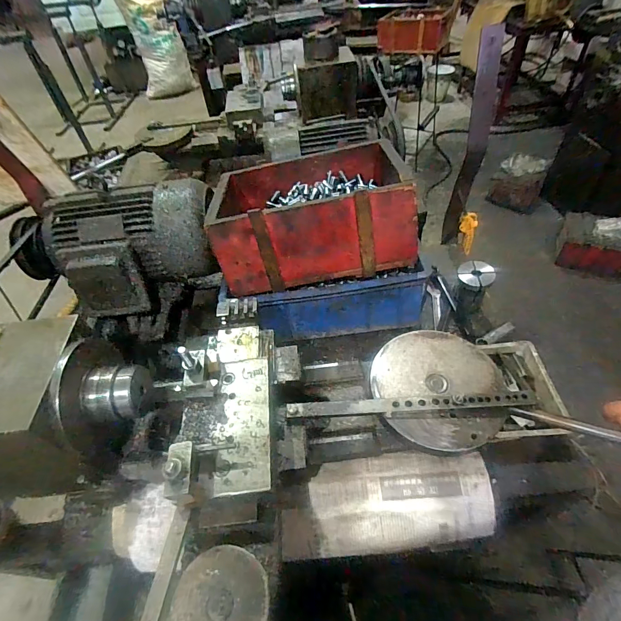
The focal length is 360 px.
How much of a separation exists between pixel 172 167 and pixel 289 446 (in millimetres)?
1169

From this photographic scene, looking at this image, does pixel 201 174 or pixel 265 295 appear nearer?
pixel 265 295

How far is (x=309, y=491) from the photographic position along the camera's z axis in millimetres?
535

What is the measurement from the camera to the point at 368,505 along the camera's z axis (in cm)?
51.6

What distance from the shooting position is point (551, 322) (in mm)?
1668

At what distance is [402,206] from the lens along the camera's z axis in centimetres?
58.2

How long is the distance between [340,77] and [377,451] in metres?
1.082

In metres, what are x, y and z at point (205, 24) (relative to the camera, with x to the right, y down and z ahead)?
(-0.633, -1.724, 2.177)

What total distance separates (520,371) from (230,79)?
265.5 cm

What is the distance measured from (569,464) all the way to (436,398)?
28.2 cm

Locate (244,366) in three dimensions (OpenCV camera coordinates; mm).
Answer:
(-92, 79, 508)

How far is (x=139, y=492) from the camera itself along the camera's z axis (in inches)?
22.04

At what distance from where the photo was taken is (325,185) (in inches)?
29.20

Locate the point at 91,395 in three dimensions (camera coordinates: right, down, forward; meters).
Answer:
(-0.267, 0.103, 0.439)

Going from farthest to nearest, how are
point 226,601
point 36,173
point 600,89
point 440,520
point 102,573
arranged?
point 600,89 → point 36,173 → point 102,573 → point 440,520 → point 226,601

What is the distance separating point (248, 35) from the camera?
7.552ft

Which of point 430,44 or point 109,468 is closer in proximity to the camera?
point 109,468

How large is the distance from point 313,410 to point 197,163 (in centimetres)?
112.0

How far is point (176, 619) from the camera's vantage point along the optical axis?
0.359 metres

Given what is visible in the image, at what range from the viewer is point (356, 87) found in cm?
112.3

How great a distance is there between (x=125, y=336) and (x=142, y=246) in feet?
0.618

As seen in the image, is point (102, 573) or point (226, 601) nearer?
point (226, 601)

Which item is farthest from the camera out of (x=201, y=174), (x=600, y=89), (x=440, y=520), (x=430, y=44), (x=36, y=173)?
(x=430, y=44)
